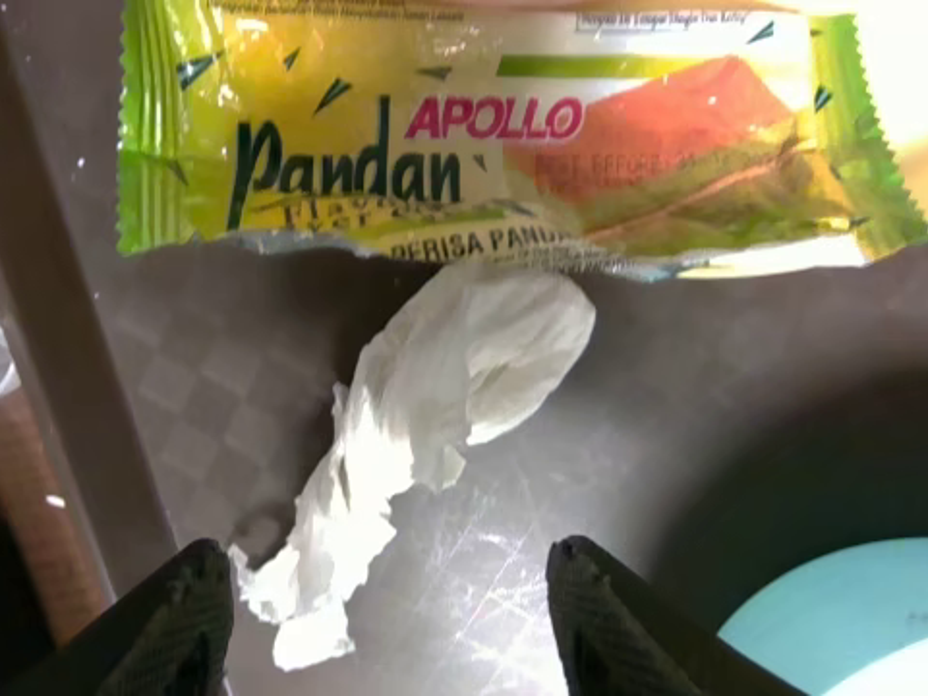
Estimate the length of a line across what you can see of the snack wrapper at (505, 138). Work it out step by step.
Physical size ≈ 13.2 cm
Edge pixels: (121, 127), (888, 150)
Apparent size = √((888 - 121)² + (150 - 127)²) = 767 px
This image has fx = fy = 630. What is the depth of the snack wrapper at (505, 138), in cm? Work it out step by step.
Depth = focal length · physical size / apparent size = 630 · 13.2 / 767 = 10.8 cm
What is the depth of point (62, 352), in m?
0.157
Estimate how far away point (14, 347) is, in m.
0.155
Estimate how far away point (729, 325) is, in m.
0.136
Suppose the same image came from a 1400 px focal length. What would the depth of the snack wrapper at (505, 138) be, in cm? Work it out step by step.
Depth = focal length · physical size / apparent size = 1400 · 13.2 / 767 = 24.1 cm
